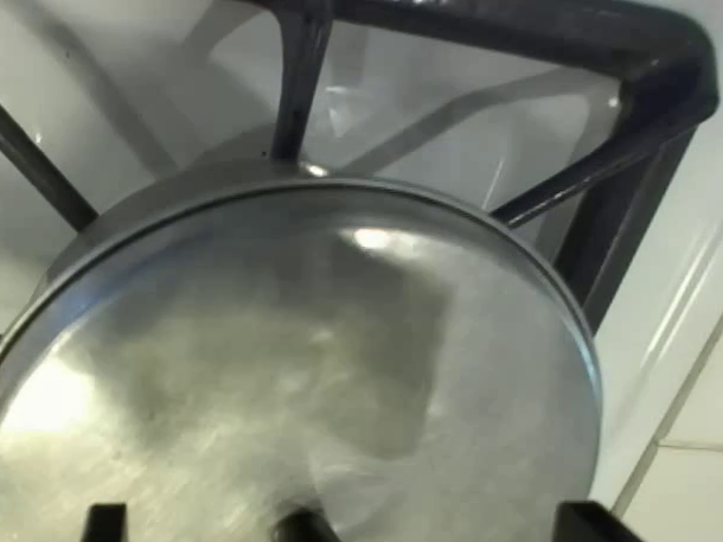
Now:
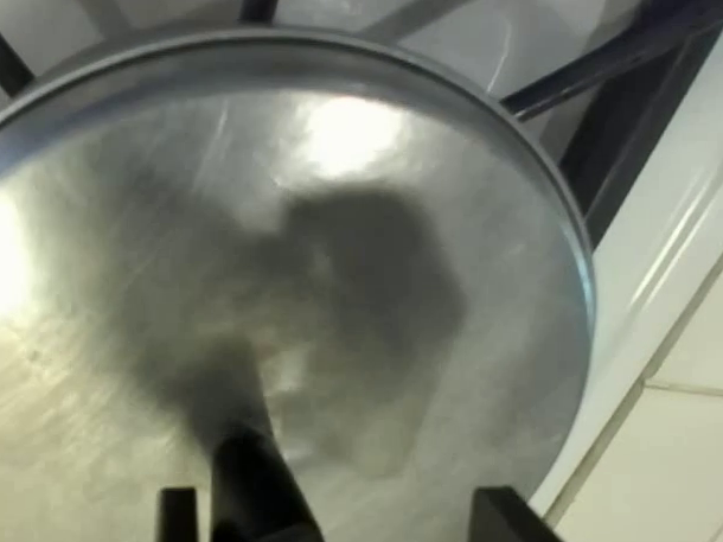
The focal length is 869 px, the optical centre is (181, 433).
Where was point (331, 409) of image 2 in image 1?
[373, 487]
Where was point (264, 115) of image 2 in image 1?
[304, 251]
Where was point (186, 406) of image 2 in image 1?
[247, 491]
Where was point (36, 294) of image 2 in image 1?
[118, 404]
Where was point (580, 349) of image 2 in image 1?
[589, 423]
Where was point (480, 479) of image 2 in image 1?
out of view
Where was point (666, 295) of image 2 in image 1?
[670, 361]
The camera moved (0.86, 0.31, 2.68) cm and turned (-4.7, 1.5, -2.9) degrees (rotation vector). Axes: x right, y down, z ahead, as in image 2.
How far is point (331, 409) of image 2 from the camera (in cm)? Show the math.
In image 1: (373, 487)
Lens distortion: small
Without the rotation = (373, 487) rotated by (4.7, -1.5, 2.9) degrees = (348, 425)
Disparity in x = 348 - 331 = 17 px
Pixels from centre = 348 - 181 = 167 px
Depth = (focal length × move right - pixels from centre × move ahead) / disparity = (869 × 0.86 - 167 × 2.68) / 17 = (747.34 - 447.56) / 17 = 299.78 / 17 = 17.6 cm
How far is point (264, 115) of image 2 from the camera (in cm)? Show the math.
In image 1: (304, 251)
Lens distortion: small
Without the rotation = (304, 251) rotated by (4.7, -1.5, 2.9) degrees = (294, 182)
Disparity in y = 182 - 115 = 67 px
Pixels from centre = 182 - 433 = -251 px
Depth = (focal length × move down - pixels from centre × move ahead) / disparity = (869 × 0.31 - (-251) × 2.68) / 67 = (269.39 - (-672.68)) / 67 = 942.07 / 67 = 14.1 cm
